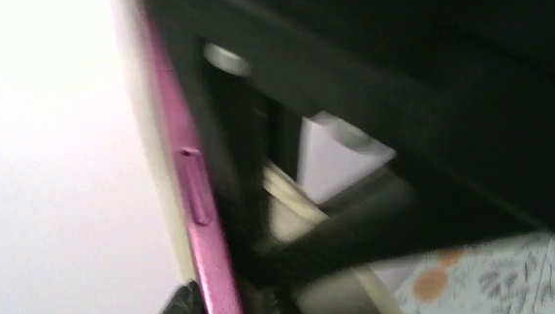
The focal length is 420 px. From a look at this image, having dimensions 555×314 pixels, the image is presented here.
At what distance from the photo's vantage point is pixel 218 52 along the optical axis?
2.38 inches

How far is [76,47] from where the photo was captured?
374 mm

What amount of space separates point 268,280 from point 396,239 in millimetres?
33

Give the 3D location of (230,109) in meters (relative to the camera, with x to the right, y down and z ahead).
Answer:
(-0.008, -0.008, 0.073)

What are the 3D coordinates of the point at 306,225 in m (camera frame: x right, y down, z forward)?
(0.006, 0.015, 0.092)

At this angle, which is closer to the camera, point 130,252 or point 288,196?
point 288,196

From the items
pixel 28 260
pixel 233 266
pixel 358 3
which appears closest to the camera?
pixel 358 3

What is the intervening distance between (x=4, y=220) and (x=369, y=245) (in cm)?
42.1

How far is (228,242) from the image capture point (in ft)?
0.31

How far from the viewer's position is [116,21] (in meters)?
0.38

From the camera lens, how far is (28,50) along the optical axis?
14.33 inches

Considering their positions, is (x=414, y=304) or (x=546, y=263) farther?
(x=414, y=304)

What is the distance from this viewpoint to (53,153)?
38.2 cm

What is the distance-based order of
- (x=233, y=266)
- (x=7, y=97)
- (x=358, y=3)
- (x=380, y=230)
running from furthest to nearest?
(x=7, y=97) → (x=233, y=266) → (x=380, y=230) → (x=358, y=3)

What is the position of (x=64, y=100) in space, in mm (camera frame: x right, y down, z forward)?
(-204, -54, 378)

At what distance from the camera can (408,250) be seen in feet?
0.21

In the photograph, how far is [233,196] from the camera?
85 mm

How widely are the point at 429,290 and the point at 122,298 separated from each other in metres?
0.32

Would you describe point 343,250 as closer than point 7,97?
Yes

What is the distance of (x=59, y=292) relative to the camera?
0.40m

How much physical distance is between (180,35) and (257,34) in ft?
0.06

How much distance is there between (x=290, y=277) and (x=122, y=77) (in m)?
0.36
